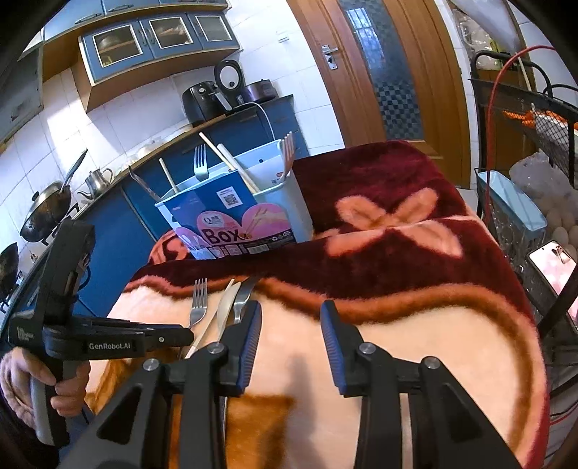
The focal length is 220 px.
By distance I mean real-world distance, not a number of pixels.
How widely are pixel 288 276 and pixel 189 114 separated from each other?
132.1cm

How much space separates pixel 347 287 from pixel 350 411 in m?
0.10

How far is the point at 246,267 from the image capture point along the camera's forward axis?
0.851 ft

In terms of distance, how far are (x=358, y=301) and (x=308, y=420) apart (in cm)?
10.0

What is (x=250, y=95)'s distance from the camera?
1.15 meters

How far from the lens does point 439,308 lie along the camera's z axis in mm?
134

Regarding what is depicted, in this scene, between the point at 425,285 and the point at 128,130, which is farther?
the point at 128,130

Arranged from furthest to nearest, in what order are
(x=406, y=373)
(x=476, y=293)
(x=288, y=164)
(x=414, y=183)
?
(x=414, y=183) > (x=288, y=164) > (x=476, y=293) > (x=406, y=373)

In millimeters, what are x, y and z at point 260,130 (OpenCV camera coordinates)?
(-166, -683, 1119)

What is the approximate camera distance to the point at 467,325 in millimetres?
113

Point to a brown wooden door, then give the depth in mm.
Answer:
(390, 72), 863 mm

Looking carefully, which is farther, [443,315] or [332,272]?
[332,272]

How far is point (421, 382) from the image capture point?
6.0 centimetres

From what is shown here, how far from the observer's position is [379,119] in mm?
1114

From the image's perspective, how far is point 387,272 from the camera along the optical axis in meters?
0.18

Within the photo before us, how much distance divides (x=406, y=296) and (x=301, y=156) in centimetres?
149.4

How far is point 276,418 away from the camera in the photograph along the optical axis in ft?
0.39

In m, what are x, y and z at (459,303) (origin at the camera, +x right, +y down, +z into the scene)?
(0.128, 0.040, 0.128)
